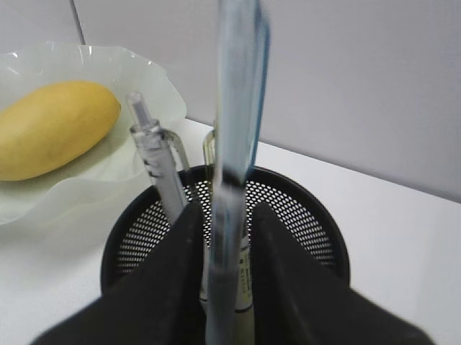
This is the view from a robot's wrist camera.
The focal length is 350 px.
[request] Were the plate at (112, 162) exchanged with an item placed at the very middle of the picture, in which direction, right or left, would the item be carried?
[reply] left
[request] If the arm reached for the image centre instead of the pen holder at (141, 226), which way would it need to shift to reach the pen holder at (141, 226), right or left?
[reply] left
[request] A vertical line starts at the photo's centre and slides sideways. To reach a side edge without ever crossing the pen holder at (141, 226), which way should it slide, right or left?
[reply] right
